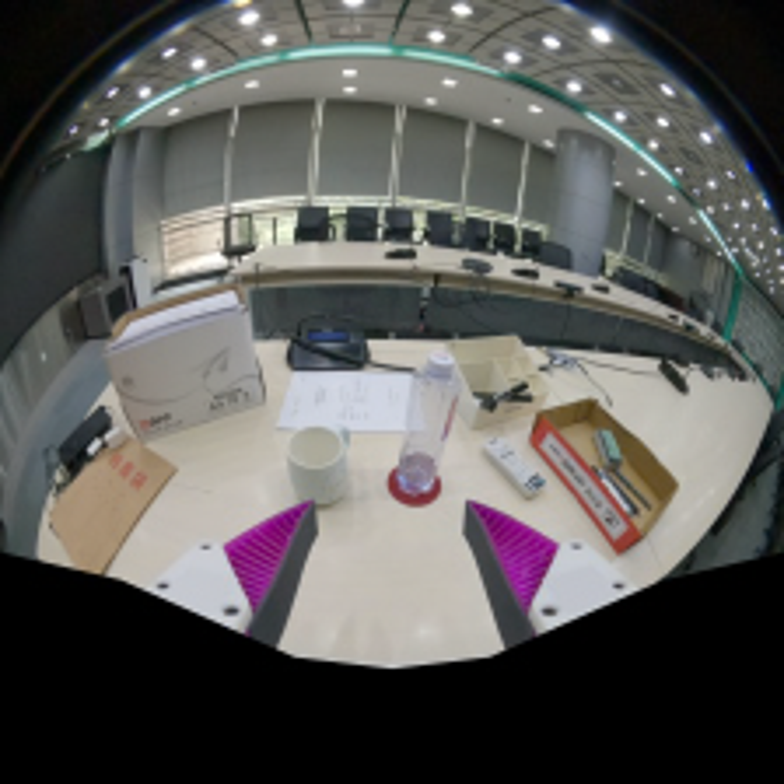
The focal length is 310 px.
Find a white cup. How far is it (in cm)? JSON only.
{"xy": [327, 470], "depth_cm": 39.0}
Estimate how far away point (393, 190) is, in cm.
431.0
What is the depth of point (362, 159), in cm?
382.8
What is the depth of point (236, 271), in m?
1.587
